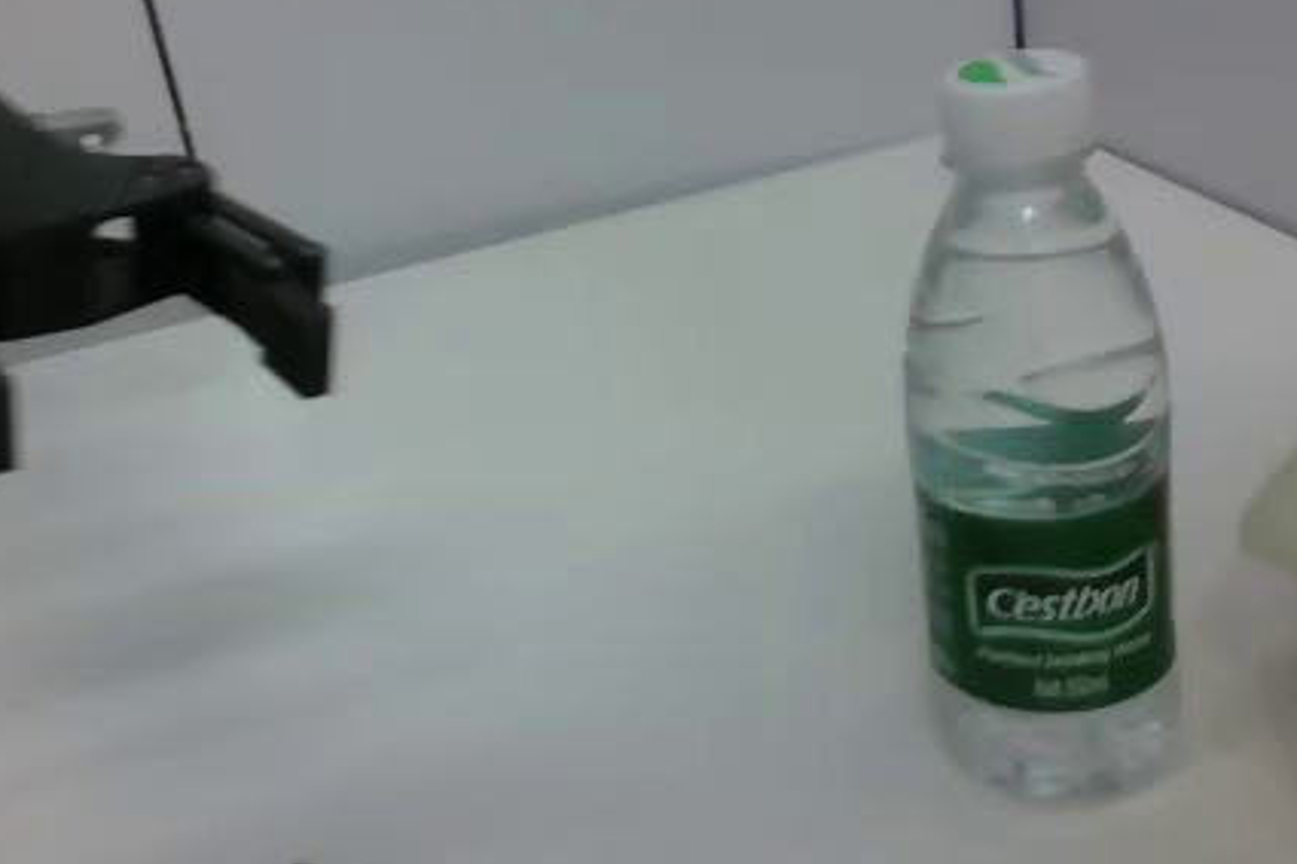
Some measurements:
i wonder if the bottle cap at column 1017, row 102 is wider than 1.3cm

yes

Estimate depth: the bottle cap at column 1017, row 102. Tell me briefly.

Looks like 39.0cm.

